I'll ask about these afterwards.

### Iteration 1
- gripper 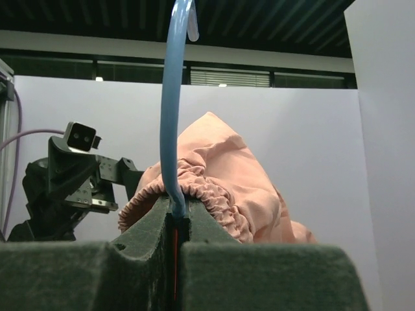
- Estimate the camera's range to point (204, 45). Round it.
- The distance between the camera and point (204, 45) comes out to 2.7 m.
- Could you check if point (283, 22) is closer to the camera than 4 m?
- Yes.
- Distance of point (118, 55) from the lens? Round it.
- From the viewpoint of this photo, point (118, 55) is 2.6 m away.
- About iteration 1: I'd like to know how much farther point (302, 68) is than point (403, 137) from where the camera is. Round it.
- The camera's distance to point (302, 68) is greater than its distance to point (403, 137) by 2.1 m.
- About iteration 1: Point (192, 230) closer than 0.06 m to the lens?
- No.

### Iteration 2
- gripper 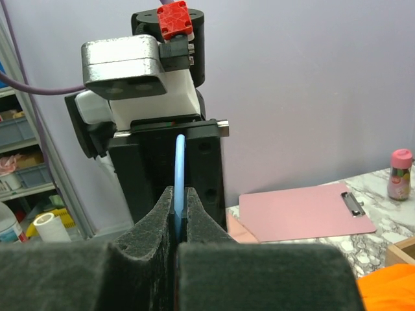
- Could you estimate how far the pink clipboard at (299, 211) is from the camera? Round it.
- The camera is separated from the pink clipboard at (299, 211) by 0.8 m.
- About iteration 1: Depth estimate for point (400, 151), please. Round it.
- The estimated depth of point (400, 151) from the camera is 0.8 m.
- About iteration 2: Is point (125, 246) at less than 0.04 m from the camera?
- No.
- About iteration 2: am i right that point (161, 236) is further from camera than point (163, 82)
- No.
